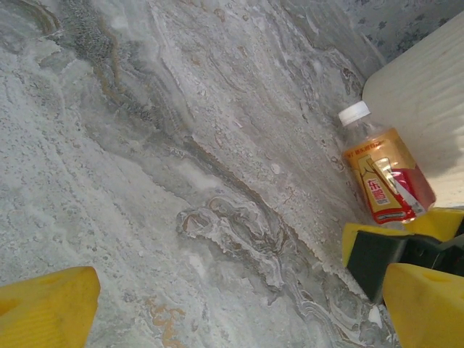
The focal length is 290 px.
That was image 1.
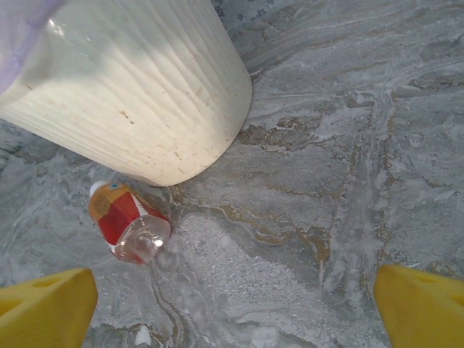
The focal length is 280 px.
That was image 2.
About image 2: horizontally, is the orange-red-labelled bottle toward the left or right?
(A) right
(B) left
(B) left
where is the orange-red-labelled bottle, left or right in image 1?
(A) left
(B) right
(B) right
